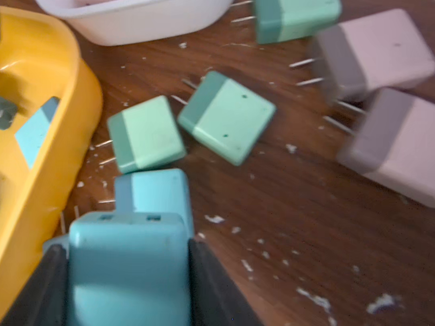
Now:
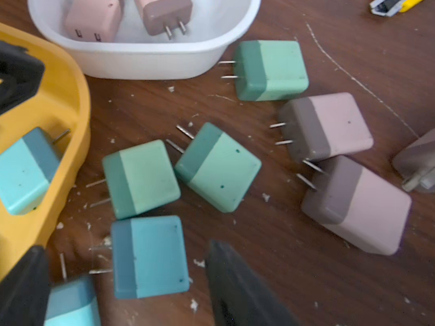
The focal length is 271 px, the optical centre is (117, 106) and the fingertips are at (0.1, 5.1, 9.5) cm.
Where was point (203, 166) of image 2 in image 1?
[205, 115]
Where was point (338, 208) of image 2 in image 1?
[374, 150]
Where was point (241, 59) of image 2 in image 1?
out of view
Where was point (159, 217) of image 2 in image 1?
[160, 171]
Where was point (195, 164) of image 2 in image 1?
[196, 115]
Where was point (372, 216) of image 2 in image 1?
[429, 159]
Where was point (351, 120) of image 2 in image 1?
[401, 41]
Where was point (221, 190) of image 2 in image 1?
[224, 139]
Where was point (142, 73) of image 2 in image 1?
[146, 32]
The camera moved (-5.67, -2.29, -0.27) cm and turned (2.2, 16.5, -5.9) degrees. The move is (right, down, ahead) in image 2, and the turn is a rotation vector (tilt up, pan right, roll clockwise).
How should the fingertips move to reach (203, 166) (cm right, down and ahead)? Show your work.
In image 1: (205, 115)
Lens distortion: small
Corrected for the turn = (205, 115) rotated by (-2.2, -16.5, 5.9) degrees = (122, 129)
Parallax in x = 122 − 203 = -81 px
Pixels from centre = 122 − 117 = 5 px
Depth = (focal length × move right − pixels from centre × move ahead) / parallax = (271 × (-5.67) − 5 × (-0.27)) / (-81) = (-1536.57 − (-1.35)) / (-81) = -1535.22 / (-81) = 19.0 cm
Right of the camera ≈ 6.0 cm
Down from the camera ≈ 3.9 cm
Offset = (right, down, depth) − fingertips = (6.0, 3.9, 19.0) − (0.1, 5.1, 9.5) = (5.9, -1.2, 9.5) cm
Is that point where the fingertips would close? no
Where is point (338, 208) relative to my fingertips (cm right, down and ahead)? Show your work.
In image 1: (374, 150)
Lens distortion: small
Corrected for the turn = (374, 150) rotated by (-2.2, -16.5, 5.9) degrees = (251, 170)
Parallax in x = 251 − 338 = -87 px
Pixels from centre = 251 − 117 = 134 px
Depth = (focal length × move right − pixels from centre × move ahead) / parallax = (271 × (-5.67) − 134 × (-0.27)) / (-87) = (-1536.57 − (-36.18)) / (-87) = -1500.39 / (-87) = 17.2 cm
Right of the camera ≈ 14.0 cm
Down from the camera ≈ 6.0 cm
Offset = (right, down, depth) − fingertips = (14.0, 6.0, 17.2) − (0.1, 5.1, 9.5) = (13.9, 0.9, 7.7) cm
Is that point where the fingertips would close? no
